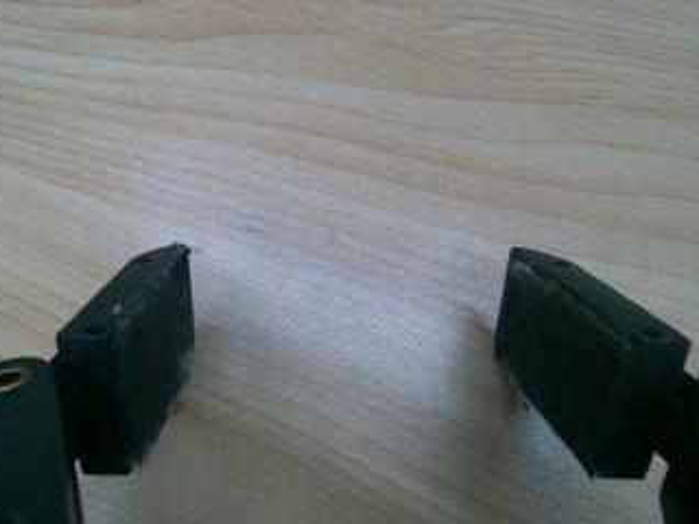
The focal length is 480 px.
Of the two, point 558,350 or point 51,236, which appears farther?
point 51,236

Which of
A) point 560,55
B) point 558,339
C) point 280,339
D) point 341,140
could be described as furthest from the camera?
point 560,55

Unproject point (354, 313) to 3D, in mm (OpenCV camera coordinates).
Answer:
(1, 12, 108)

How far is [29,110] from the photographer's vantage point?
0.130 m

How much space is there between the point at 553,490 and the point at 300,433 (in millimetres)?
50

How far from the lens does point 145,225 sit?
0.115m

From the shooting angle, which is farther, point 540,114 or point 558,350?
point 540,114

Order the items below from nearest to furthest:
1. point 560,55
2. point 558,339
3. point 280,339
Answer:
point 558,339 → point 280,339 → point 560,55

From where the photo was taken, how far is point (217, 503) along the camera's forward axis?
88 mm

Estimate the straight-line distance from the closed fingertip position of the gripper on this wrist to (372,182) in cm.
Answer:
3.1

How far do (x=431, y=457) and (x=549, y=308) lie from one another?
3.8 cm

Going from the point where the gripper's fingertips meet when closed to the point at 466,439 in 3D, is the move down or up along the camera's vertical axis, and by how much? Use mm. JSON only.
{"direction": "down", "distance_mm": 29}

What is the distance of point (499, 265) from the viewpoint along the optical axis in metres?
0.117

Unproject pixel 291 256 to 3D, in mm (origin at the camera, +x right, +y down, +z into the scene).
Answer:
(-14, -1, 114)

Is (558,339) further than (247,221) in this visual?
No

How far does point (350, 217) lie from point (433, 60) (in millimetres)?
66

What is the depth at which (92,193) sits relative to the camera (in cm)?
11.8

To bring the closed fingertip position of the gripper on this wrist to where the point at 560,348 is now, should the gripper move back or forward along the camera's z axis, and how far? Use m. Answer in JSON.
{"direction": "back", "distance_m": 0.036}

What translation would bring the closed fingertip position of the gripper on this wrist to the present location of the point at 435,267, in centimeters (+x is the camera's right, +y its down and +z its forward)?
(2.2, -0.5, 0.3)

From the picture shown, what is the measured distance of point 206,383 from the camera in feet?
0.321

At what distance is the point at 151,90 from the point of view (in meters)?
0.137

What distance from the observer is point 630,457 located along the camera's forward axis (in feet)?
0.225

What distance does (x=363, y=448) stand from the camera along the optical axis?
95 millimetres

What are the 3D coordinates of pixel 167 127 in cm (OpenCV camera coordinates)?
(-5.2, -3.8, 13.1)

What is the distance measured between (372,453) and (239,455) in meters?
0.026

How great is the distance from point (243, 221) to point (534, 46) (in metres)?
0.111

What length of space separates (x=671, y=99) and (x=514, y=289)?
4.08 inches
